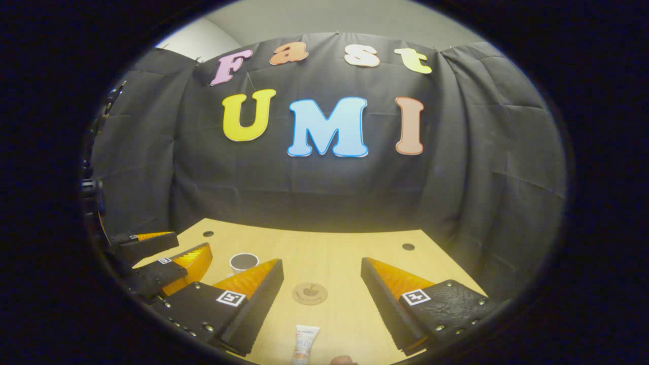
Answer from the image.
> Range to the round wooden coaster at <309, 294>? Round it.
about 13 in
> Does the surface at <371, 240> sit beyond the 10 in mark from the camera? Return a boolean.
true
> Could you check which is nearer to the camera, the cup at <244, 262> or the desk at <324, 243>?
the cup
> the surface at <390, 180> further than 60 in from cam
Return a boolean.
false
